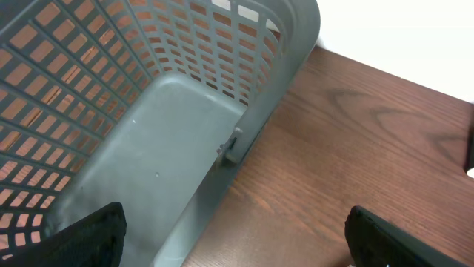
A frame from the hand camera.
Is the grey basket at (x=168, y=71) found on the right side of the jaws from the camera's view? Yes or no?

no

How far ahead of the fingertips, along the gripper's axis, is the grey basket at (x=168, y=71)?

15.5 inches

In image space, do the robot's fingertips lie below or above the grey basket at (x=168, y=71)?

below

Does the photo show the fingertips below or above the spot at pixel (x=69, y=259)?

above

